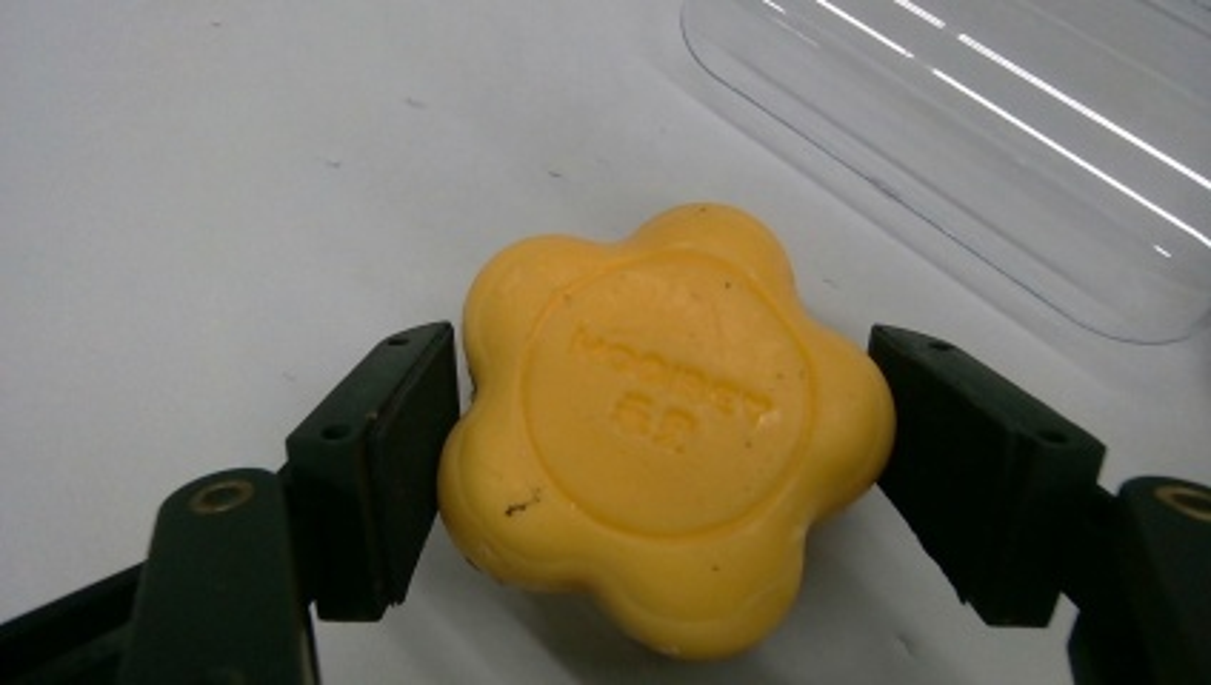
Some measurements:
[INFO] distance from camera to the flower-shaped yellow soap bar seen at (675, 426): 8 cm.
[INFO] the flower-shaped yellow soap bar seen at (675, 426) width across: 5 cm.
